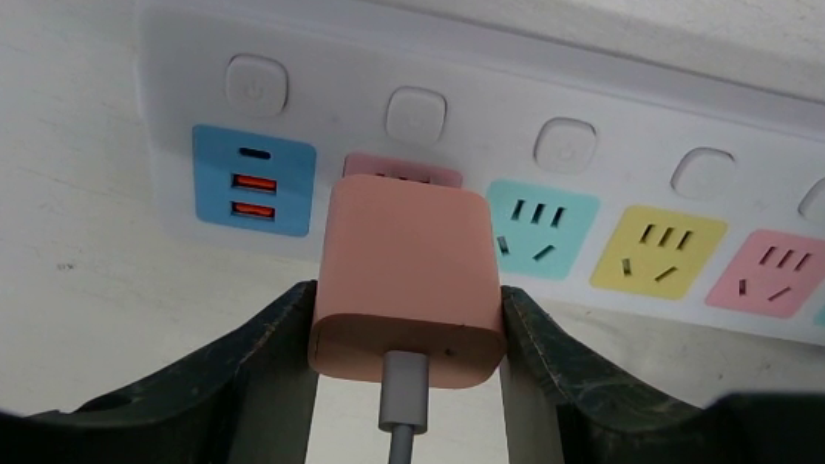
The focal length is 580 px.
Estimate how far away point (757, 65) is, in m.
0.18
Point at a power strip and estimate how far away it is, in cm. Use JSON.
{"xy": [652, 191], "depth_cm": 16.8}
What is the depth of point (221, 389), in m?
0.08
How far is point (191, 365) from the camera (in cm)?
9.2
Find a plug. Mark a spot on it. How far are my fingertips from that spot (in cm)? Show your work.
Where the fingertips would meet: pixel (411, 300), depth ≈ 14.9 cm
Plug: pixel (408, 274), depth ≈ 12.7 cm
Ahead = object depth − fingertip depth = 12.7 − 14.9 = -2.2 cm
Right of the fingertips ≈ 0.0 cm
Down from the fingertips ≈ -0.8 cm
Straight-line distance = √(ahead² + right² + down²) = √((-2.2)² + 0.0² + (-0.8)²) = 2.3 cm
